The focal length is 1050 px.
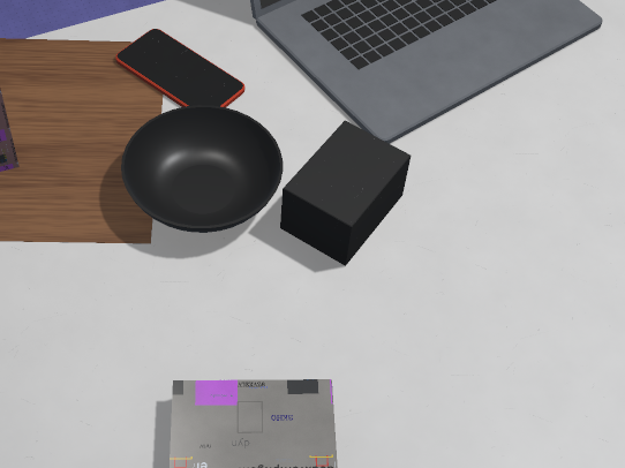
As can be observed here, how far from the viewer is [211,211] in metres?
1.08

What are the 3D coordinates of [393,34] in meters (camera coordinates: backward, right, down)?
(-1.243, 0.097, -0.239)

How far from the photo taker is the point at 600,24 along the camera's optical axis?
1.28 meters

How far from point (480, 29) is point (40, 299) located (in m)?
0.61

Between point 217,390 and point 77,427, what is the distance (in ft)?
0.42

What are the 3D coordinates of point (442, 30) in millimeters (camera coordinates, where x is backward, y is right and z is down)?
(-1253, 156, -245)

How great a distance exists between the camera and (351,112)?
116.6 centimetres

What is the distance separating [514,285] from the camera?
3.457ft

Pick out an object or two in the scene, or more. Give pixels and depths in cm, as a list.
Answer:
- box [344,191]: 102.5 cm
- bowl [202,167]: 111.2 cm
- phone [179,72]: 118.8 cm

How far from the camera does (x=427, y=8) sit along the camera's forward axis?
1.27 metres

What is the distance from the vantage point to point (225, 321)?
3.303 feet

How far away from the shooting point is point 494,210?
43.67 inches

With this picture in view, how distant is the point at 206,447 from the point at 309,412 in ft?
0.31

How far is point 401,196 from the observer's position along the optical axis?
3.649 feet
